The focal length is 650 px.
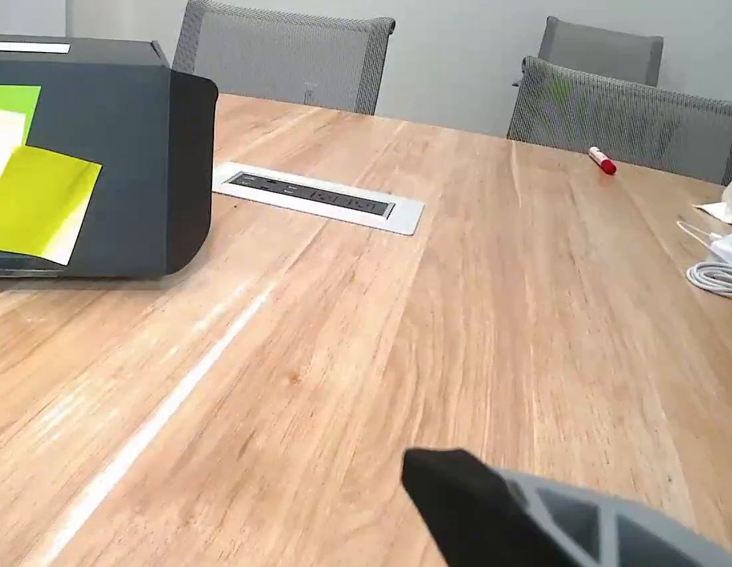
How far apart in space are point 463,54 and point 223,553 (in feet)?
9.187

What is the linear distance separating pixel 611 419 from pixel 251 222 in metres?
0.359

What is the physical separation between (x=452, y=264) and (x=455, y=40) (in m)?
2.409

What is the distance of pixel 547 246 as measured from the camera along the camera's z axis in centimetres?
72.3

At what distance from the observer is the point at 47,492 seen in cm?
27.2

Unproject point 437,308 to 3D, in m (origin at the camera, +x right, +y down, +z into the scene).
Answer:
(0.059, 0.018, 0.535)

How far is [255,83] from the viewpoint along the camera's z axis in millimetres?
1314

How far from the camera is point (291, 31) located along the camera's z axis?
4.230 ft

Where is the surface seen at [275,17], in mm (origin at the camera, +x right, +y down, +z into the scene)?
(-166, -544, 1294)

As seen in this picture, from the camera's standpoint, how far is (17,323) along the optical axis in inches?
15.31

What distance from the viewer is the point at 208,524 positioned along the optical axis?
11.12 inches

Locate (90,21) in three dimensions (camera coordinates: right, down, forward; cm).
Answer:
(-136.0, -137.2, 306.5)

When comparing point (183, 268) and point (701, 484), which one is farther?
point (183, 268)

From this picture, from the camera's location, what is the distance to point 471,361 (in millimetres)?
468

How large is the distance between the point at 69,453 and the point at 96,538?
0.187 ft

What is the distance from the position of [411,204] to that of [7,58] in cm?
48.1

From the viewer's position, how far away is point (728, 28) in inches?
101.02

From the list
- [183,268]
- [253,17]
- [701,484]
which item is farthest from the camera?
[253,17]

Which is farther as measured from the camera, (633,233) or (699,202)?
(699,202)

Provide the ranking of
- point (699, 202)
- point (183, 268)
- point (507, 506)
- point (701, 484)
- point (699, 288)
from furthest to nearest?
1. point (699, 202)
2. point (699, 288)
3. point (183, 268)
4. point (701, 484)
5. point (507, 506)

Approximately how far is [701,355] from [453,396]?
244 mm

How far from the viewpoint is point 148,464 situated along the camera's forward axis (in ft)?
1.002

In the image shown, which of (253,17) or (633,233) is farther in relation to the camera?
(253,17)
